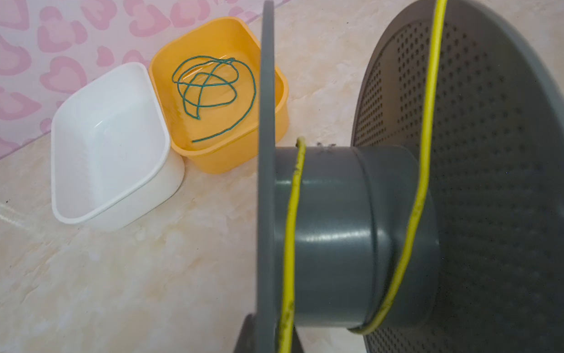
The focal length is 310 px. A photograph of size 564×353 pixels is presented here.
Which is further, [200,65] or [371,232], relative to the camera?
[200,65]

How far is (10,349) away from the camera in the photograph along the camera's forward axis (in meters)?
0.353

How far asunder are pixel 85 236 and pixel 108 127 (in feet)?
0.599

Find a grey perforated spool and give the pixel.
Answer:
[351,235]

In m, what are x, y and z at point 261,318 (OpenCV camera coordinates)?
(-0.005, 0.028, 0.067)

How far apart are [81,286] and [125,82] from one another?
29.5cm

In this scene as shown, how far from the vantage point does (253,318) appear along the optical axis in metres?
0.091

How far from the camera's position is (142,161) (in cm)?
44.9

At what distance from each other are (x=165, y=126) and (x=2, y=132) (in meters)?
0.410

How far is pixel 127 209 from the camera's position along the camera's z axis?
365 millimetres

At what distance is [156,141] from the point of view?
0.461 meters

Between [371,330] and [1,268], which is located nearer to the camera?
[371,330]

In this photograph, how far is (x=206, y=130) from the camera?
1.476 feet

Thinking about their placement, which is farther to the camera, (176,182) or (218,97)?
(218,97)

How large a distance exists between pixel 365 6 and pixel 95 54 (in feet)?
1.586

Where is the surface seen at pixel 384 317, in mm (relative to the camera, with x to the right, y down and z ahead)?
(40, 52, 127)

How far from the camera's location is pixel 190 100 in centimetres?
48.9

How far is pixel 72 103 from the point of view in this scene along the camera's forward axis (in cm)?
46.7
